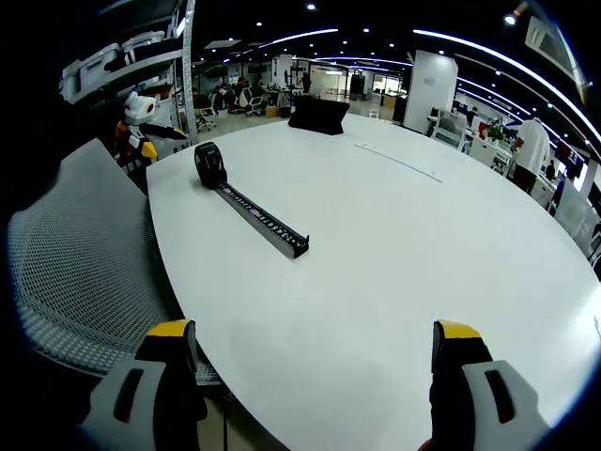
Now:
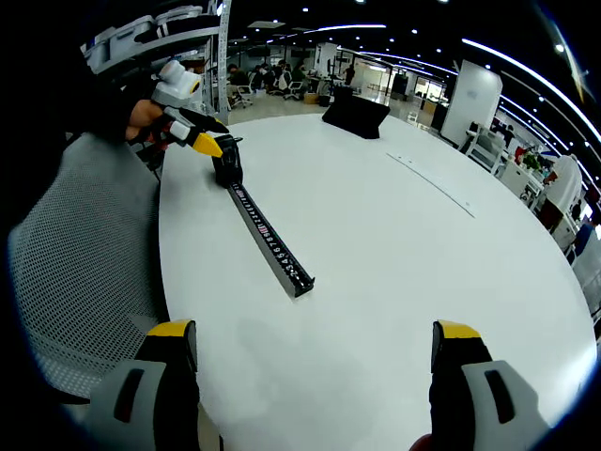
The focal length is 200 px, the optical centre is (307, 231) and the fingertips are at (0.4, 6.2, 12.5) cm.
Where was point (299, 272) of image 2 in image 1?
[293, 236]
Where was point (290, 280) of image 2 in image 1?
[287, 244]
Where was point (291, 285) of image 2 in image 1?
[289, 247]
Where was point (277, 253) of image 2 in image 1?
[271, 226]
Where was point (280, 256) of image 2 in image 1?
[274, 228]
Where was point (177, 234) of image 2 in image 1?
[173, 231]
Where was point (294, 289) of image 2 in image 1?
[292, 250]
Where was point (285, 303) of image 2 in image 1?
[285, 265]
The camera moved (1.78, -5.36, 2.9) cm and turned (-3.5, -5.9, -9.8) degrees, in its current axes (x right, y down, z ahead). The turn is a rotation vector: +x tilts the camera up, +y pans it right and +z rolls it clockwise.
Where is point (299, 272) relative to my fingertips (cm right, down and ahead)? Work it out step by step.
In image 1: (293, 236)
Lens distortion: small
Without the rotation = (293, 236) rotated by (3.5, 5.9, 9.8) degrees = (314, 223)
Parallax in y = 223 - 272 = -49 px
Pixels from centre = 223 - 231 = -8 px
Depth = (focal length · move down - pixels from centre · move ahead) / parallax = (200 · (-5.36) - (-8) · 2.9) / (-49) = (-1072 - (-23.2)) / (-49) = -1048.8 / (-49) = 21.4 cm
Right of the camera = (x - centre x) · depth / focal length = (299 - 307) · 21.4 / 200 = -0.9 cm
Down from the camera = (y - centre y) · depth / focal length = (272 - 231) · 21.4 / 200 = 4.4 cm
From the fingertips = (right, down, depth) - fingertips = (-0.9, 4.4, 21.4) - (0.4, 6.2, 12.5) = (-1.3, -1.8, 8.9) cm
Between the fingers? no
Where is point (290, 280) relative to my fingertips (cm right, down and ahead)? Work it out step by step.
In image 1: (287, 244)
Lens distortion: small
Without the rotation = (287, 244) rotated by (3.5, 5.9, 9.8) degrees = (307, 230)
Parallax in y = 230 - 280 = -50 px
Pixels from centre = 230 - 231 = -1 px
Depth = (focal length · move down - pixels from centre · move ahead) / parallax = (200 · (-5.36) - (-1) · 2.9) / (-50) = (-1072 - (-2.9)) / (-50) = -1069.1 / (-50) = 21.4 cm
Right of the camera ≈ -1.9 cm
Down from the camera ≈ 5.4 cm
From the fingertips = (right, down, depth) - fingertips = (-1.9, 5.4, 21.4) - (0.4, 6.2, 12.5) = (-2.3, -0.8, 8.9) cm
Between the fingers? no
